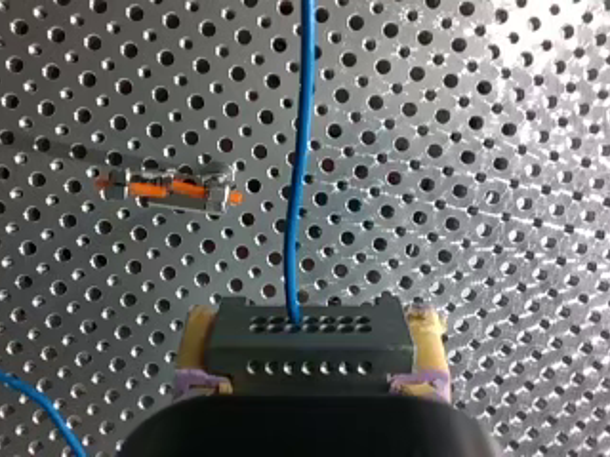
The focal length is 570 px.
lens-to-point column 355, row 130 distance (millimeters): 328
point column 487, row 284 depth (from camera) (millimeters): 345
distance from point column 519, row 385 to point column 487, row 284 (millimeters): 65
